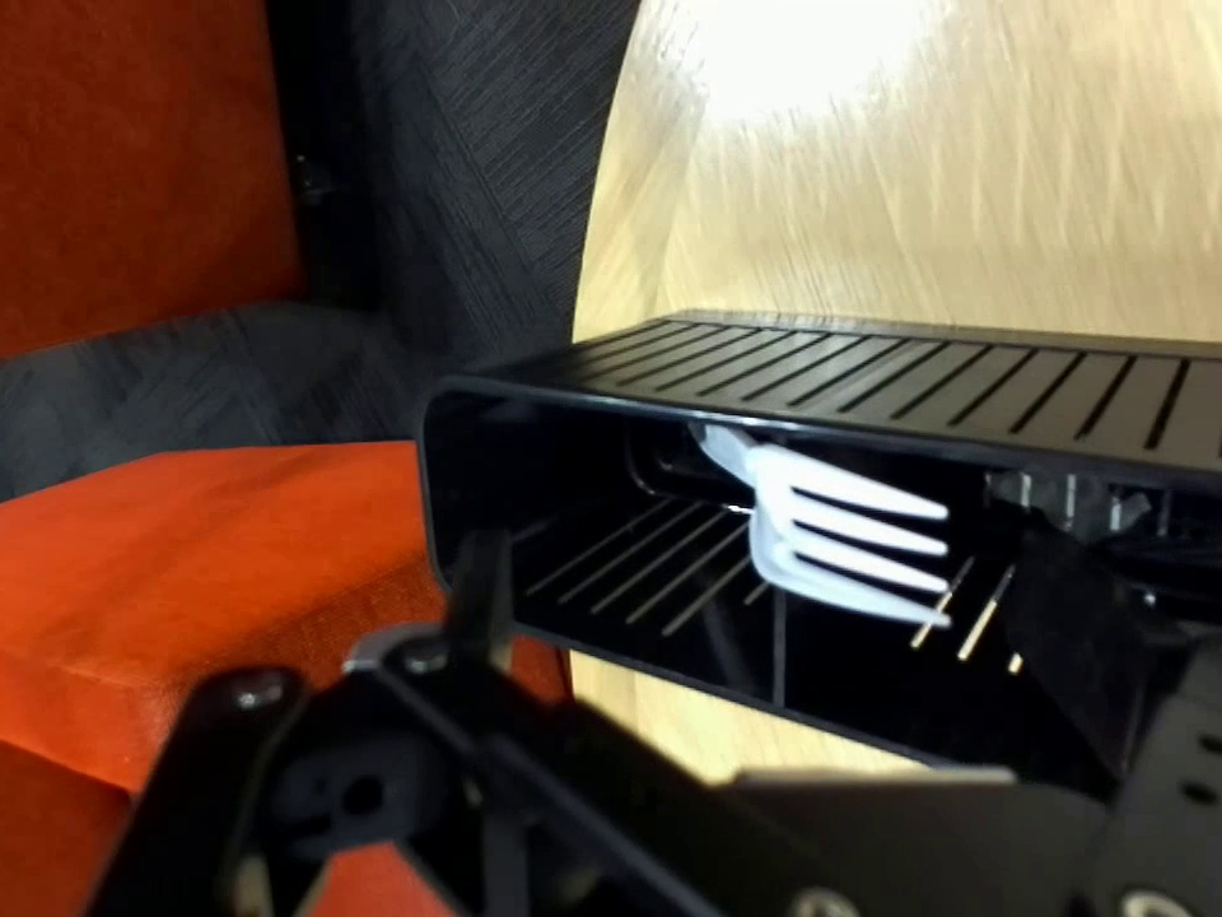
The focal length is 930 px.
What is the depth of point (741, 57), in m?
0.257
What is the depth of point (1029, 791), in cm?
9.4
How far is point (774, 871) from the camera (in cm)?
7.3
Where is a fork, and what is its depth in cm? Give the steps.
Location: (778, 508)
Opposite edges: (801, 595), (846, 470)
Size in pixels = sqrt((846 - 801)^2 + (595 - 470)^2) = 133 px
True size: about 2.3 cm
Depth = focal length * true size / size in pixels = 930 * 2.3 / 133 = 16.1 cm
